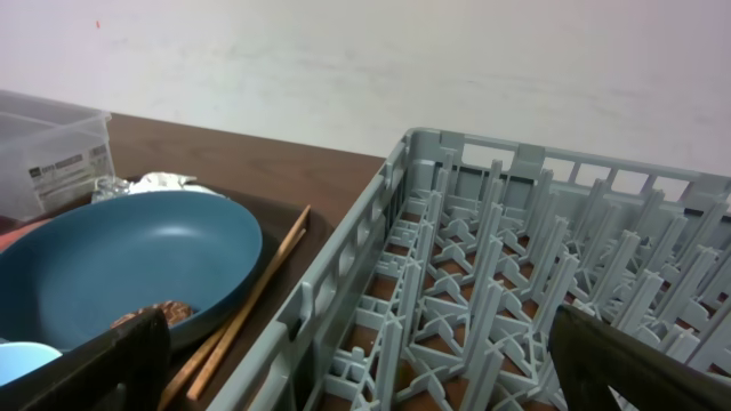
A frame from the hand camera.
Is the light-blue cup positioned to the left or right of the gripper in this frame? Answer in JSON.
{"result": "left"}
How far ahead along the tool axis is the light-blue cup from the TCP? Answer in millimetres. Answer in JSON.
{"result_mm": 60}
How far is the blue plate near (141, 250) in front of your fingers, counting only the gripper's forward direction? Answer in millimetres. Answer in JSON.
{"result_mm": 241}
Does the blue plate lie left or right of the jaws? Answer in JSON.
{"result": "left"}
